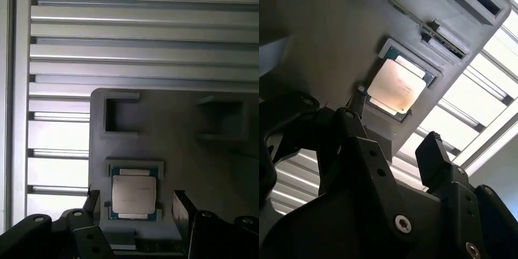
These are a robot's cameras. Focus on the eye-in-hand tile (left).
Operator: Range to the surface at [139, 206]?
Robot: about 0.207 metres
Operator: What's the depth to the cpu at [133, 196]?
Robot: about 0.206 metres
Operator: How much distance separates the camera from the surface at [88, 54]?
Robot: about 0.222 metres
Operator: Straight-line distance, the surface at [29, 27] to the cpu at [133, 196]?
Robot: about 0.205 metres
